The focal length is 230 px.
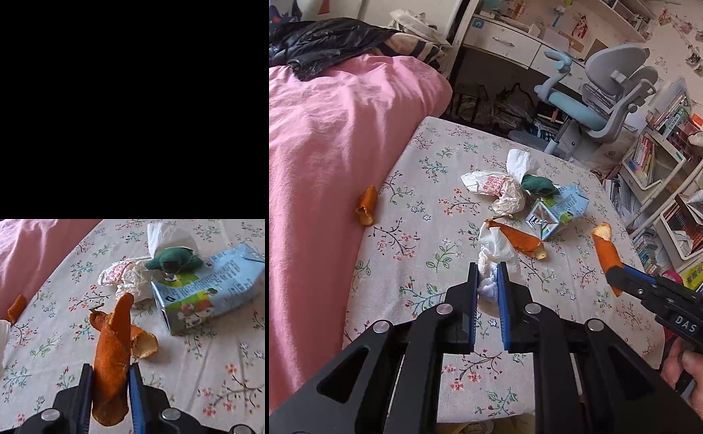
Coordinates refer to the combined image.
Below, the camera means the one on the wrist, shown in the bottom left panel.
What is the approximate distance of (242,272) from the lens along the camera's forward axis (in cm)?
22.0

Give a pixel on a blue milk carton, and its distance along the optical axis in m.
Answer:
(209, 296), 0.214 m

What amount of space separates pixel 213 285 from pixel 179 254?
50mm

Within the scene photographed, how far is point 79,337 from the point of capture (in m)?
0.272

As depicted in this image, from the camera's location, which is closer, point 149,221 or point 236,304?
point 236,304

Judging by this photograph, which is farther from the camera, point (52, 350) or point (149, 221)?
point (149, 221)

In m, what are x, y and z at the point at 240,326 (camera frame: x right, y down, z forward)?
(0.115, 0.001, 0.227)

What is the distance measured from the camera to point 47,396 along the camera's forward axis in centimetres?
22.8

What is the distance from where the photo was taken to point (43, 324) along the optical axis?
302mm

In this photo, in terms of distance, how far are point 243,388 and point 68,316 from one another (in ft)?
0.753

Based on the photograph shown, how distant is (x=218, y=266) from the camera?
23.9cm

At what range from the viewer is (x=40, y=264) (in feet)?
1.260

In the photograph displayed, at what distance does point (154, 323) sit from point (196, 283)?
0.065 metres

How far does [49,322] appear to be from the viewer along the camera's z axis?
0.990 feet

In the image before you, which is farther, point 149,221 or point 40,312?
point 149,221

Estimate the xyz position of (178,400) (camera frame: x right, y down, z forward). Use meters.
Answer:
(0.042, 0.066, 0.197)

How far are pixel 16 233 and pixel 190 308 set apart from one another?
0.413 metres

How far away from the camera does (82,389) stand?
9.4cm
